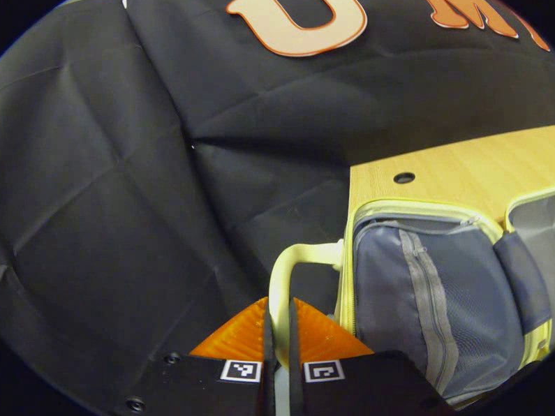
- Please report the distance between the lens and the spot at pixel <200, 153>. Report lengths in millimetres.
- About 684 mm.
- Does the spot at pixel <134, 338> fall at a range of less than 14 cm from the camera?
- No.
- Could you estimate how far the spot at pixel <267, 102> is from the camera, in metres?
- About 0.578 m.
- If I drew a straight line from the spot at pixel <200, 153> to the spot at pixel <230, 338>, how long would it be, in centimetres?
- About 69.6 cm.
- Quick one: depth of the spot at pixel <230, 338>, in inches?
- About 3.4 in.
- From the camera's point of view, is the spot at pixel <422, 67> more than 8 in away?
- Yes.
